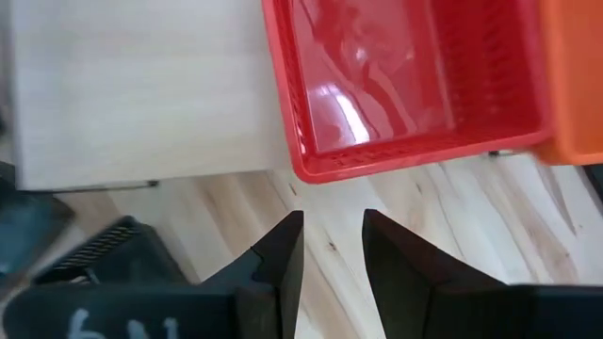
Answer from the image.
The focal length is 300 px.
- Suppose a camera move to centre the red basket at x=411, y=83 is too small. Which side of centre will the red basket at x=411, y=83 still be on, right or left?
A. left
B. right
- B. right
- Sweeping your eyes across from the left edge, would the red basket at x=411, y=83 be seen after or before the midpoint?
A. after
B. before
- A. after
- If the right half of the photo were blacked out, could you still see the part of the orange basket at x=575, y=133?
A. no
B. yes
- A. no
